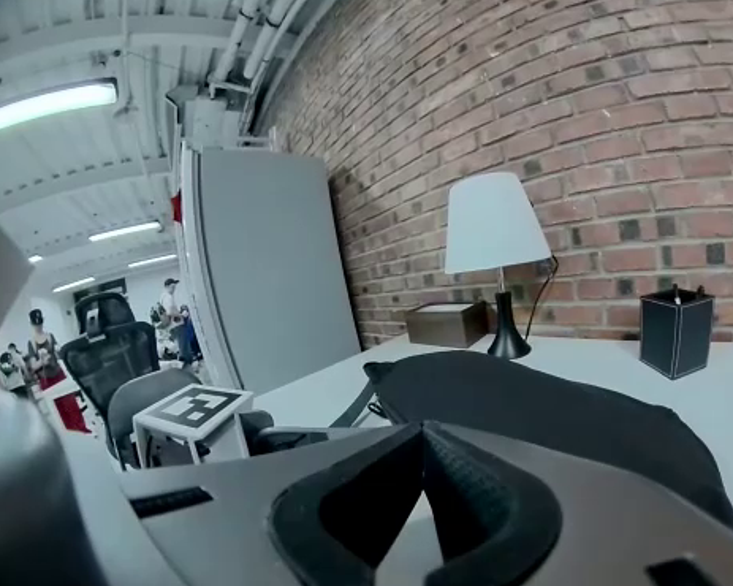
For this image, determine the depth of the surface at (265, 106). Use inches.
~73.0 inches
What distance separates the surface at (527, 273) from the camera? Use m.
~0.492 meters
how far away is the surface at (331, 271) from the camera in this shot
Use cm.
~101.2 centimeters
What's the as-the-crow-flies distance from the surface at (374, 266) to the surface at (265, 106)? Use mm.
~2024 millimeters
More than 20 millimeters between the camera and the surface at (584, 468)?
yes
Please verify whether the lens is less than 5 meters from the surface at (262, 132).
yes
